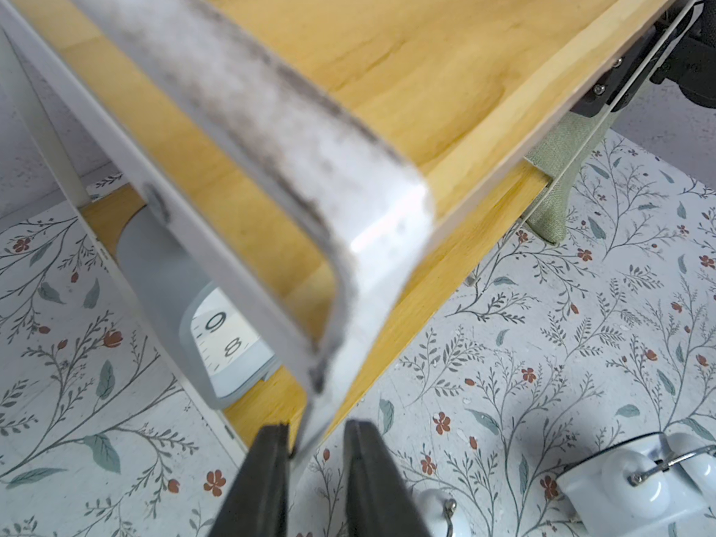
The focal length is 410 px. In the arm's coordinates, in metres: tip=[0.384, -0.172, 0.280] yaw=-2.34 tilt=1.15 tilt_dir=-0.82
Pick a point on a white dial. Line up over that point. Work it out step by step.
White dial: at (223, 333)
Spot straight below the gripper: (328, 442)
Error right in the image ≈ -0.035 m
Error up in the image ≈ 0.045 m
Image right, in the arm's axes = (cos(yaw), sin(yaw)) = (cos(-2.34), sin(-2.34)) = (-0.696, -0.718)
Image up, in the arm's axes = (-sin(yaw), cos(yaw)) = (0.718, -0.696)
Move = error right * image right + error up * image up = -0.035 * (-0.696, -0.718) + 0.045 * (0.718, -0.696) = (0.057, -0.006) m
New position = tip + move = (0.384, -0.172) + (0.057, -0.006) = (0.441, -0.178) m
Length of the move = sqrt(0.057^2 + (-0.006)^2) = 0.057 m
Lined up before moving (within 0.02 m)? 0.057 >= 0.02, so no
